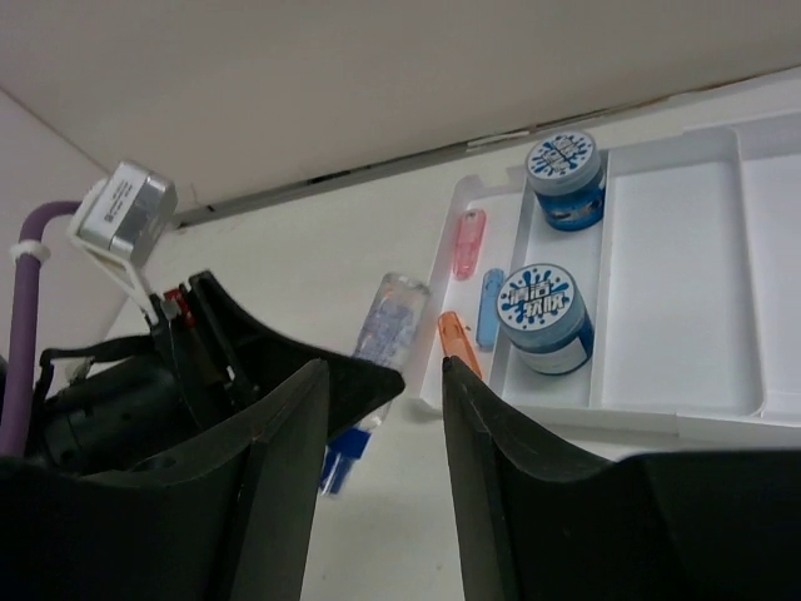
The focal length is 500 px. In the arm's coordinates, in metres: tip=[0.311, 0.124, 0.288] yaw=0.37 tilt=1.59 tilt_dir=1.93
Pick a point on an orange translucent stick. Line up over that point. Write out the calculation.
Orange translucent stick: at (454, 338)
Where the gripper would land: (583, 563)
Offset right in the picture ≈ -0.066 m
Offset up in the picture ≈ 0.194 m
Picture right, in the arm's axes = (cos(yaw), sin(yaw)) = (cos(0.37), sin(0.37)) = (0.932, 0.362)
Picture up, in the arm's axes = (-sin(yaw), cos(yaw)) = (-0.362, 0.932)
Move = offset right × picture right + offset up × picture up = -0.066 × (0.932, 0.362) + 0.194 × (-0.362, 0.932) = (-0.132, 0.157) m
Target = tip + move = (0.311, 0.124) + (-0.132, 0.157) = (0.179, 0.281) m
Distance to move = √((-0.132)² + 0.157²) = 0.205 m
Lined up before the move (within 0.02 m)? 0.205 ≥ 0.02, so no
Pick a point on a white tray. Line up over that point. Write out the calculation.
White tray: at (688, 269)
Where the gripper would land: (583, 563)
Offset right in the picture ≈ 0.136 m
Offset up in the picture ≈ 0.199 m
Picture right, in the arm's axes = (cos(yaw), sin(yaw)) = (cos(0.37), sin(0.37)) = (0.932, 0.362)
Picture up, in the arm's axes = (-sin(yaw), cos(yaw)) = (-0.362, 0.932)
Move = offset right × picture right + offset up × picture up = 0.136 × (0.932, 0.362) + 0.199 × (-0.362, 0.932) = (0.055, 0.235) m
Target = tip + move = (0.311, 0.124) + (0.055, 0.235) = (0.366, 0.359) m
Distance to move = √(0.055² + 0.235²) = 0.241 m
Lined up before the move (within 0.02 m)? 0.241 ≥ 0.02, so no
